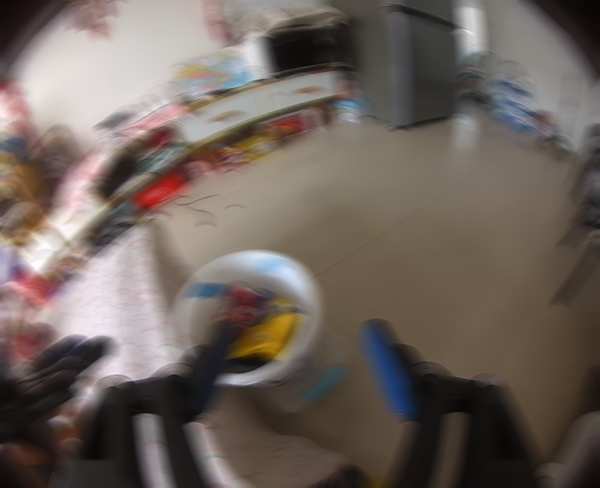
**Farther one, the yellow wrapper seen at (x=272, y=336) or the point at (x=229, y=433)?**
The yellow wrapper seen at (x=272, y=336).

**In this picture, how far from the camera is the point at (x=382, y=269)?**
634 millimetres.

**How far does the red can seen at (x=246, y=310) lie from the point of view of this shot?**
335 millimetres.

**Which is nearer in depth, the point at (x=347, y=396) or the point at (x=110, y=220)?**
The point at (x=347, y=396).

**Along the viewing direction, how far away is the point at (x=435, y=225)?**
693 millimetres.

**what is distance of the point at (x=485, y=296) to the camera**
513 millimetres.

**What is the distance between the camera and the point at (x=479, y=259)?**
586 millimetres.

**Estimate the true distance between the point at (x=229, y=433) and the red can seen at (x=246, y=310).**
182 millimetres.

